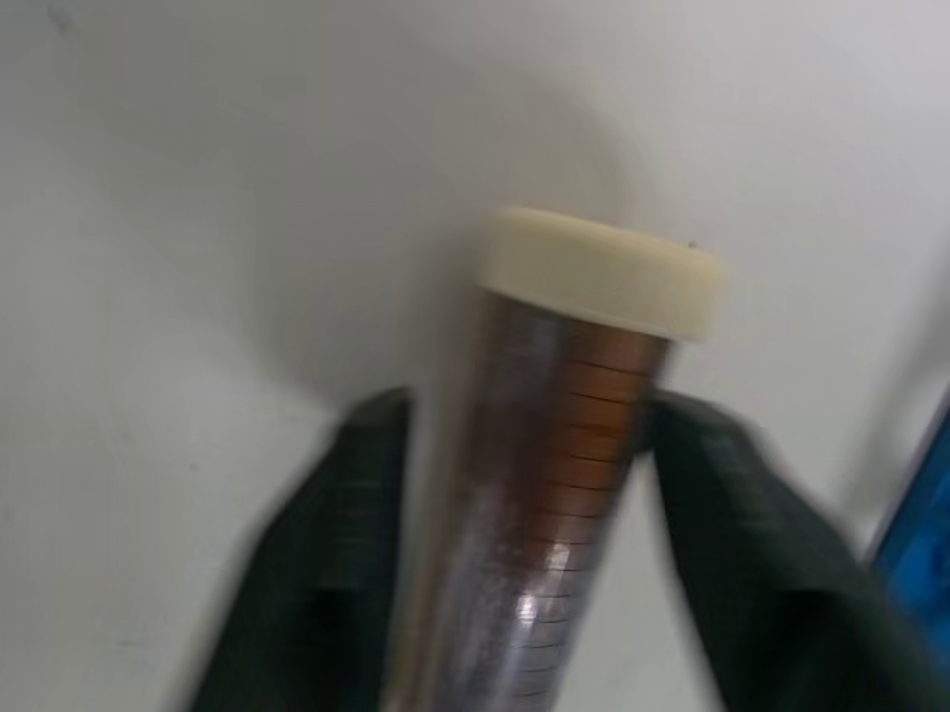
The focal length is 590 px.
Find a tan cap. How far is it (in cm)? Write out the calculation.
Pixel: (603, 275)
Endpoints: (589, 320), (611, 227)
Apparent span = √((611 − 589)² + (320 − 227)²) = 96 px
Actual span ≈ 1.3 cm
Distance = focal length × actual span ÷ apparent span = 590 × 1.3 ÷ 96 = 8.0 cm
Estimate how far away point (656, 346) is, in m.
0.09
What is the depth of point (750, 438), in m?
0.09
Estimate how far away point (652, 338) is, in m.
0.08
